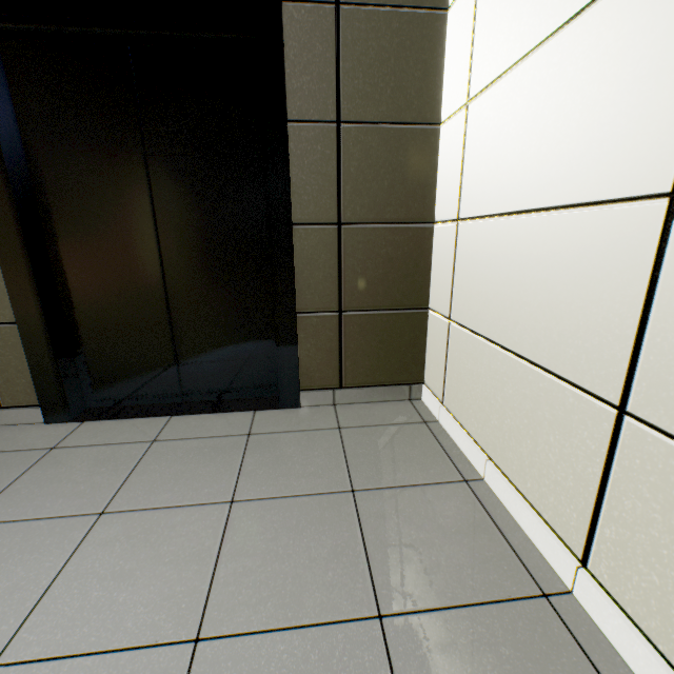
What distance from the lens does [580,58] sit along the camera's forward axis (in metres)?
0.92

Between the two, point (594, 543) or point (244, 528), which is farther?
point (244, 528)

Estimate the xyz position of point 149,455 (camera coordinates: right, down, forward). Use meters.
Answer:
(-0.94, 0.59, 1.69)

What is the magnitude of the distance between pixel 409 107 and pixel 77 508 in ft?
7.89

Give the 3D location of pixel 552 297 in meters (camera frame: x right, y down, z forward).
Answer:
(0.68, -0.12, 1.06)

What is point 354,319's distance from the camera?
2.05 metres

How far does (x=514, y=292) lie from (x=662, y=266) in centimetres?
52

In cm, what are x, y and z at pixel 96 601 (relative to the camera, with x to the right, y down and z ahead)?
(-72, 79, 100)

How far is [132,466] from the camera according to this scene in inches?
63.4

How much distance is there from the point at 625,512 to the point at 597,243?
687mm

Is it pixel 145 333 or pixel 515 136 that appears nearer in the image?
pixel 515 136

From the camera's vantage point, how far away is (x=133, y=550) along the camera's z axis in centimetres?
117

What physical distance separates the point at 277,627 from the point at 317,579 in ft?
0.55

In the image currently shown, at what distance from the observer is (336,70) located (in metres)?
1.69

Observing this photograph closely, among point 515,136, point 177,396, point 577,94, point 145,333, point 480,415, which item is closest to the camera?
point 577,94

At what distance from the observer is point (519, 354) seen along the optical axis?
4.03 feet

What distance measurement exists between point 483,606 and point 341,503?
0.57m

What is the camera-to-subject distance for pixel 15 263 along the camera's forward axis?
174cm

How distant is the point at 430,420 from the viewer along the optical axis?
6.48 ft

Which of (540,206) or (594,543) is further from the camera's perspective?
(540,206)

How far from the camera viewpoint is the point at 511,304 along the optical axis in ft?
4.15

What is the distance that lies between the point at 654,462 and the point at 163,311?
2.21 metres

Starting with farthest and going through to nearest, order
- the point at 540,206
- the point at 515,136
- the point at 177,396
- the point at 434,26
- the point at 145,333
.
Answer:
the point at 177,396, the point at 145,333, the point at 434,26, the point at 515,136, the point at 540,206
